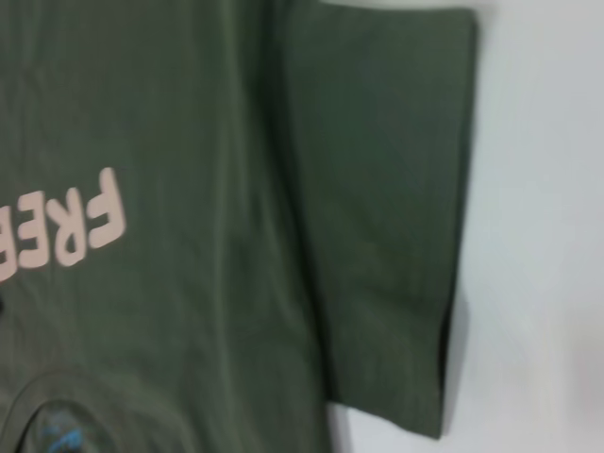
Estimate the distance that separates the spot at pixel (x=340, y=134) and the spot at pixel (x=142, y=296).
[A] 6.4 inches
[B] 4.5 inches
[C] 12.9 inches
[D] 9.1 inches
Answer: A
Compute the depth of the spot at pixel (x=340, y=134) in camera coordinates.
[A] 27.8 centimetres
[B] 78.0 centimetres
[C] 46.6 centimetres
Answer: A
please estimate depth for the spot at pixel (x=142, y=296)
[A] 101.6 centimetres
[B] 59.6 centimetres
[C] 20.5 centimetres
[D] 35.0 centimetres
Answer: D
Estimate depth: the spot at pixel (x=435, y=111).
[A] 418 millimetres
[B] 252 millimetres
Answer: B
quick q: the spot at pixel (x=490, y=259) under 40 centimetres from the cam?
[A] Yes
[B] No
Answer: A
